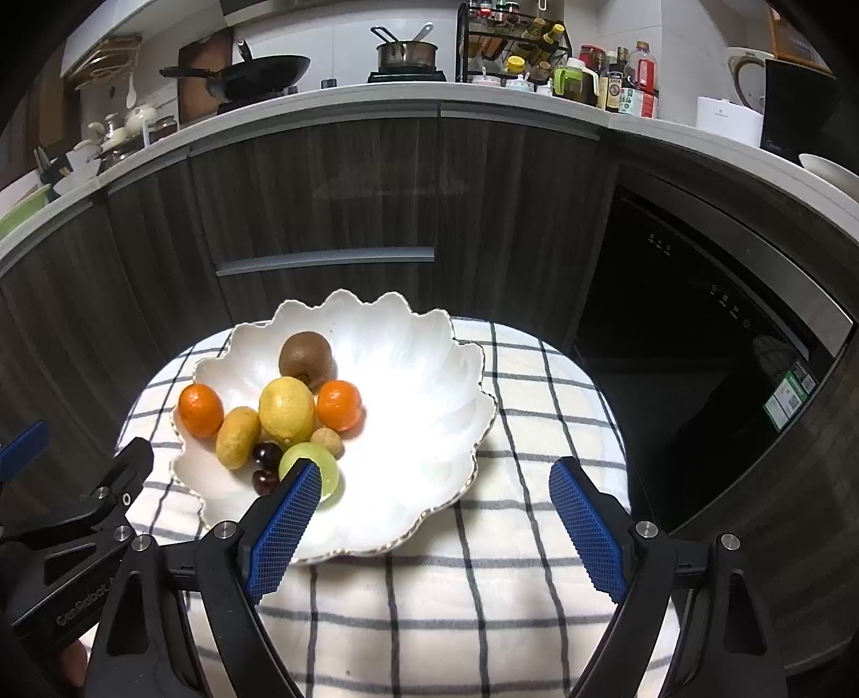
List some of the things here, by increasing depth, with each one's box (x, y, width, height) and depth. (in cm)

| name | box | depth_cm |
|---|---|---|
| yellow oval fruit | [215, 406, 46, 64] | 23.2 |
| green round fruit | [278, 442, 61, 60] | 23.4 |
| yellow oval fruit | [259, 377, 57, 69] | 25.6 |
| brown kiwi | [279, 331, 56, 59] | 30.7 |
| white scalloped bowl | [171, 289, 326, 275] | 31.3 |

